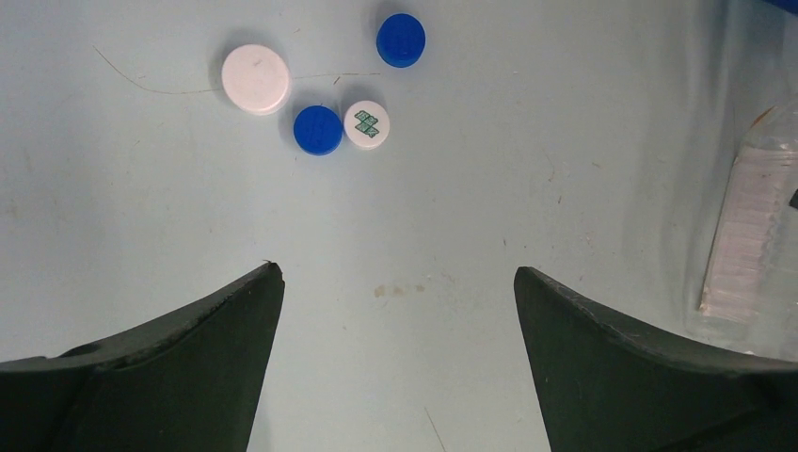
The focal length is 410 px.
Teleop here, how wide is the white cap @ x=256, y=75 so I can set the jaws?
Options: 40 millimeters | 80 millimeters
40 millimeters
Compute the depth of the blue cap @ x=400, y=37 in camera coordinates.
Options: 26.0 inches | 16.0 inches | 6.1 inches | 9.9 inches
9.9 inches
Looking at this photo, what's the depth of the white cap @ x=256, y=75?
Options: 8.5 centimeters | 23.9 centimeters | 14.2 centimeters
23.9 centimeters
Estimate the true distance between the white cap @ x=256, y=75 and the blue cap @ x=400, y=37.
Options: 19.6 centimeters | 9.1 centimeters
9.1 centimeters
